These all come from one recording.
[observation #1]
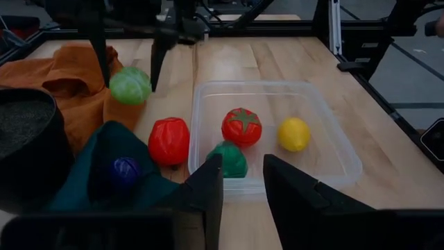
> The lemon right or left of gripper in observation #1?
right
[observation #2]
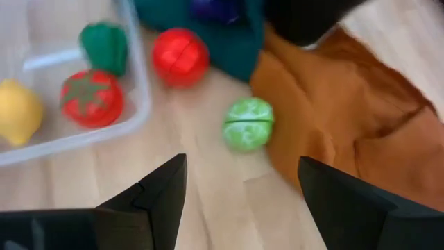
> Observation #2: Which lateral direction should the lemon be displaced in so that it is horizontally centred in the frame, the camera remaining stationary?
right
